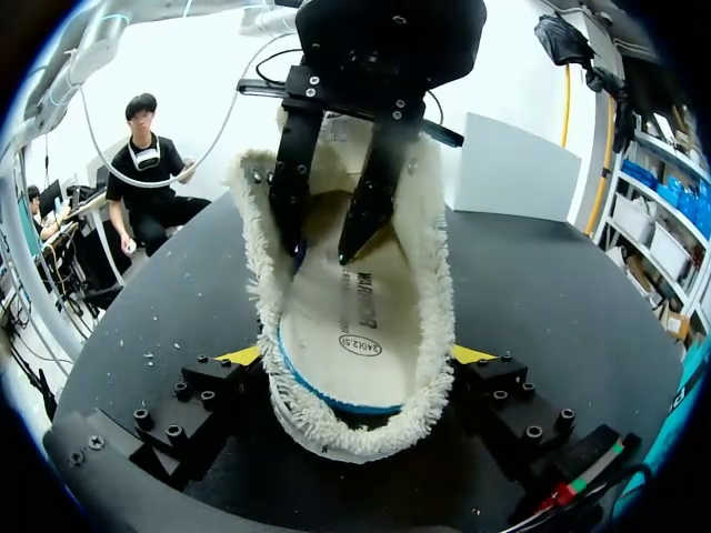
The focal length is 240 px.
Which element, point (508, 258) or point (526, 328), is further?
point (508, 258)

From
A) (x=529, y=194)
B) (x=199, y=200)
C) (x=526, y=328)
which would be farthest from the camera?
(x=199, y=200)

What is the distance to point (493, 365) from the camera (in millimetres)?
68

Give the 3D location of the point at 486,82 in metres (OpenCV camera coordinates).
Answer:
(0.825, -1.135, 0.972)

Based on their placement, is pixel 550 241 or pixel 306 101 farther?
pixel 550 241

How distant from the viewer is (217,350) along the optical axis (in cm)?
11.3

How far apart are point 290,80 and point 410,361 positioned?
0.467ft

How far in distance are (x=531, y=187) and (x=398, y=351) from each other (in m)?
0.366

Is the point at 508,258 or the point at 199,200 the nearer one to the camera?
the point at 508,258

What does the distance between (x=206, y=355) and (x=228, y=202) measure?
28.4 cm

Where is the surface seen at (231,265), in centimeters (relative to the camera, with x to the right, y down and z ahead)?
(-10.7, 0.3, 18.3)

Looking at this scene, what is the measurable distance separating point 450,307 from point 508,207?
321 millimetres

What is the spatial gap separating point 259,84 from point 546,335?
245 millimetres

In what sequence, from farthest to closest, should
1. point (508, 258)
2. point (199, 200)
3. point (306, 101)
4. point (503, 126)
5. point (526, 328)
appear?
point (199, 200)
point (503, 126)
point (508, 258)
point (526, 328)
point (306, 101)

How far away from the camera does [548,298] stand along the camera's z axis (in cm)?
15.4

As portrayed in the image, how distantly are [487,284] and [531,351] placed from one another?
0.231 ft

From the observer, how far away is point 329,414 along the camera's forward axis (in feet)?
0.187

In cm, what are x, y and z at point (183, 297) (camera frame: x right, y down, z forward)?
(-13.5, 2.7, 14.7)

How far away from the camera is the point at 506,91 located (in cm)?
98.8

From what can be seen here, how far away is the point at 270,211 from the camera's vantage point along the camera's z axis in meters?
0.118

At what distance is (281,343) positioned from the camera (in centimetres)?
7.1

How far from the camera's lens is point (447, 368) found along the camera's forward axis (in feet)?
0.215

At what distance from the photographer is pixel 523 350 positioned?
0.376 feet
